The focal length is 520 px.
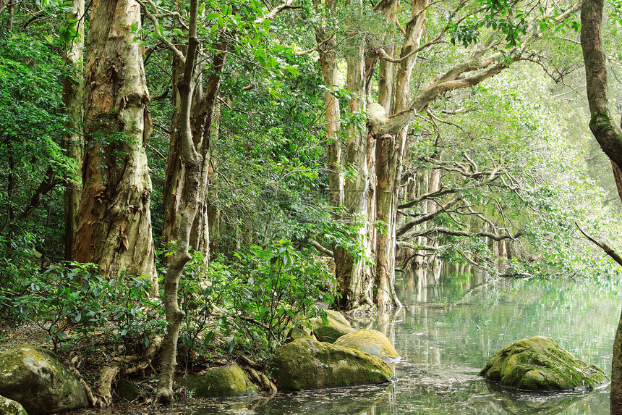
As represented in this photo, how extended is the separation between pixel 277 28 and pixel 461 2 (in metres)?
7.85

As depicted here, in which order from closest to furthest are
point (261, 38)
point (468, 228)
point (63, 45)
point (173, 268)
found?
1. point (173, 268)
2. point (261, 38)
3. point (63, 45)
4. point (468, 228)

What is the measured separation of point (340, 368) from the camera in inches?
268

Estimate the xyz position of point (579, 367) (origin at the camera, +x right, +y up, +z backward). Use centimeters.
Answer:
(364, -216, -707)

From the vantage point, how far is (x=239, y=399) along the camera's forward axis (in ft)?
19.2

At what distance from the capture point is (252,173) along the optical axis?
37.0 feet

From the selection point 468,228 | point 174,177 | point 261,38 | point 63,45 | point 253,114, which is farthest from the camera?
point 468,228

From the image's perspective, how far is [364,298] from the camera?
1404cm

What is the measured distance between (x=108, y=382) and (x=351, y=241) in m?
6.61

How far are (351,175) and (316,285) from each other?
15.4 ft

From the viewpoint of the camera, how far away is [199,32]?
232 inches

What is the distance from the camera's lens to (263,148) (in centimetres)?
1163

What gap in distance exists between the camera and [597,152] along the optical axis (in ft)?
144

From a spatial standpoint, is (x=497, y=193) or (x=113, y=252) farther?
(x=497, y=193)

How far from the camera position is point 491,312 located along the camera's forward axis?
14867 mm

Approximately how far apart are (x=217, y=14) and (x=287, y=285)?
3.38 metres

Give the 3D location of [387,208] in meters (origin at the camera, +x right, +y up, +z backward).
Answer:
(2.31, -0.02, -15.80)

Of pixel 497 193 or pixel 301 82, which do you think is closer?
pixel 301 82

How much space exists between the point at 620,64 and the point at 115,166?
12.3 meters

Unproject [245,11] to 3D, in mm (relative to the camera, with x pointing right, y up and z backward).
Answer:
(-697, 2087, -5562)

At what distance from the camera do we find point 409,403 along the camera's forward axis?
600 cm

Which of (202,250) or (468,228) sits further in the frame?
(468,228)

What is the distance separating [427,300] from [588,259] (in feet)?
17.4
